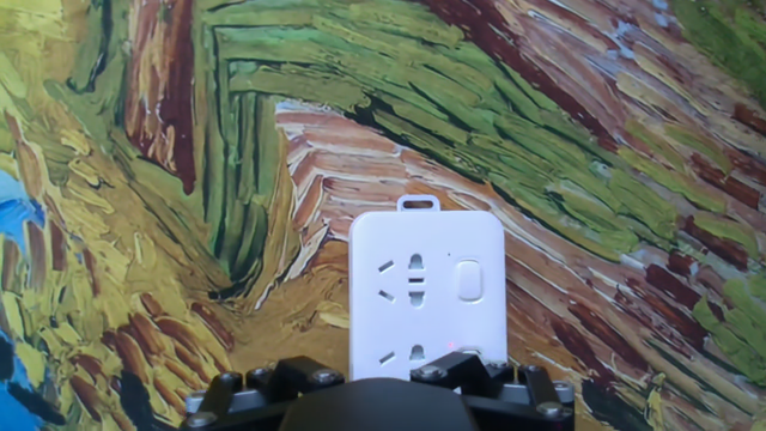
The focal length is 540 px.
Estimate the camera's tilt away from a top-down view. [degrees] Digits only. 7
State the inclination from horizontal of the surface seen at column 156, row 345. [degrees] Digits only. 0
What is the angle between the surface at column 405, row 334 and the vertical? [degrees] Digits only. 89
